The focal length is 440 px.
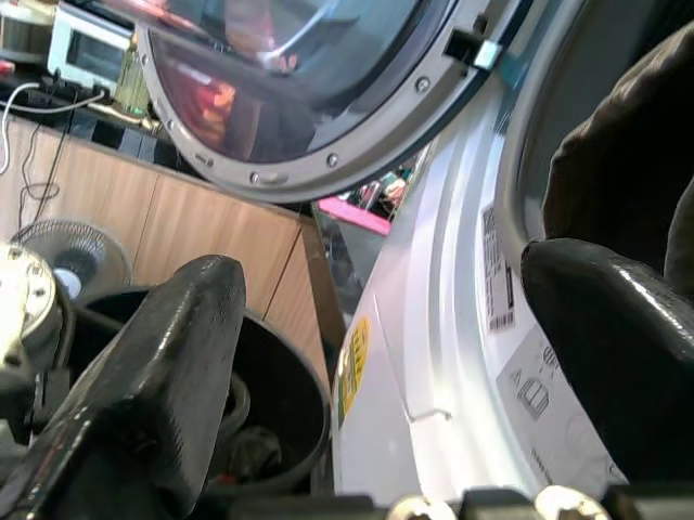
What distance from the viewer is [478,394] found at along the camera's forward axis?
233mm

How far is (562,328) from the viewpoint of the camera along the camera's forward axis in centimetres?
8.9

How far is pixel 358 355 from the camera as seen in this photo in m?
0.362

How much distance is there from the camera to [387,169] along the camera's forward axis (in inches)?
12.74

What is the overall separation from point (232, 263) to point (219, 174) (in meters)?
0.330

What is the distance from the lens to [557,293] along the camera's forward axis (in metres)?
0.089

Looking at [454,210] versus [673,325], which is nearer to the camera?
[673,325]

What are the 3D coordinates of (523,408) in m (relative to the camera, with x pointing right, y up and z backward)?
(0.081, -0.071, -0.201)

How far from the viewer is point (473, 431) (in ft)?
0.735

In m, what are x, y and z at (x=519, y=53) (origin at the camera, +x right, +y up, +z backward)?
(0.118, 0.139, -0.297)

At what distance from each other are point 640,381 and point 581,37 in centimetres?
27.4

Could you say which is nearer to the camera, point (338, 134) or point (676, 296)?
point (676, 296)

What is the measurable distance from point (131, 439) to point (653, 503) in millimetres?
69

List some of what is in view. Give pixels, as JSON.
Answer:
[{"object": "door", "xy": [292, 86]}, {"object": "bucket", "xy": [283, 412]}]

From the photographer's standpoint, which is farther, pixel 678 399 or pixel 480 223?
pixel 480 223

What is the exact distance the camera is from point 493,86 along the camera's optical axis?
12.35 inches

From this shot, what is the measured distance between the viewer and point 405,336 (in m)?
0.293

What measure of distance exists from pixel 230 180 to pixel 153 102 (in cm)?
13.6
